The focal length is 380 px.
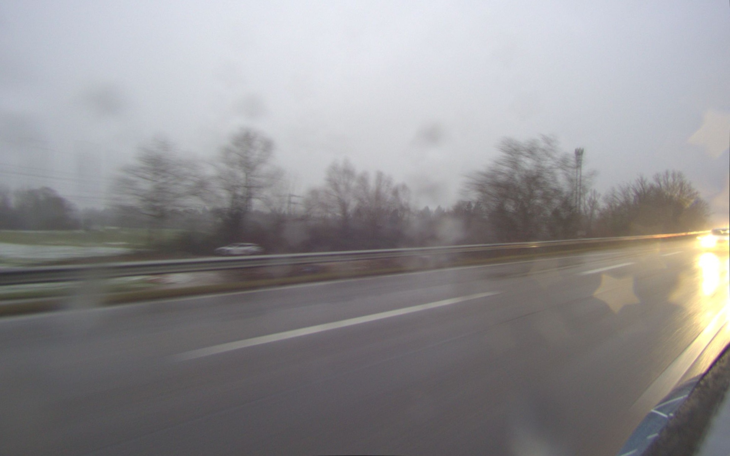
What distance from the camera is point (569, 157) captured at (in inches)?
1022

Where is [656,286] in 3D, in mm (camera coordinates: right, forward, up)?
(7355, 9352, -1496)

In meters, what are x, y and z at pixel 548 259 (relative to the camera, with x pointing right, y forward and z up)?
(8.63, 17.31, -1.58)

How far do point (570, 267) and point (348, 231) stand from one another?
52.9 m

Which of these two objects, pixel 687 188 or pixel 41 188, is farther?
pixel 687 188

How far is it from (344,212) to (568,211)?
4155 cm

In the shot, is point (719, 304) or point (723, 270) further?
point (723, 270)

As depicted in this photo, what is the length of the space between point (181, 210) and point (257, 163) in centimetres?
1417

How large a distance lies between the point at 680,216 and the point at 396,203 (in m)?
51.4

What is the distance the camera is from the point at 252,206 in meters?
51.0

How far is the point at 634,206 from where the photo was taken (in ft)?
156

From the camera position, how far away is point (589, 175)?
3099 cm

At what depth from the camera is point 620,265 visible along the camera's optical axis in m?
14.6

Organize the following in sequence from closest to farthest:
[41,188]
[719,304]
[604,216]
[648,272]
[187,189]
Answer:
[719,304]
[648,272]
[41,188]
[187,189]
[604,216]

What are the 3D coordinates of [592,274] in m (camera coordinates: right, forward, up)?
(7.36, 11.96, -1.54)

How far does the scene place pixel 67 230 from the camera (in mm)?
34045

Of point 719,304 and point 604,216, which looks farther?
point 604,216

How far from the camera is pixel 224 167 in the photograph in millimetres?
53695

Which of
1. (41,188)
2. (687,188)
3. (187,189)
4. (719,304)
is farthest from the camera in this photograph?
(687,188)

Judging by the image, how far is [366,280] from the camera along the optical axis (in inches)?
417

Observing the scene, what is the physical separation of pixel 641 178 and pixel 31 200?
64.8 m

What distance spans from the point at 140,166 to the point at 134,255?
29.5 ft

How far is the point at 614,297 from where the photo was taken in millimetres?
7872
